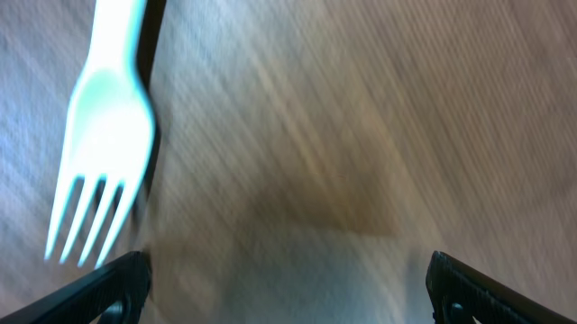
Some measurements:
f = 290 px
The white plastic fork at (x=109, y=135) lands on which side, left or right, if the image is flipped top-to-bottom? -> left
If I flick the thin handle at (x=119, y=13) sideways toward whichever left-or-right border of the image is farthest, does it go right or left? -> right
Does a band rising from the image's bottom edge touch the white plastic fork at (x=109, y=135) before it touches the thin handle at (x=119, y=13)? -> yes
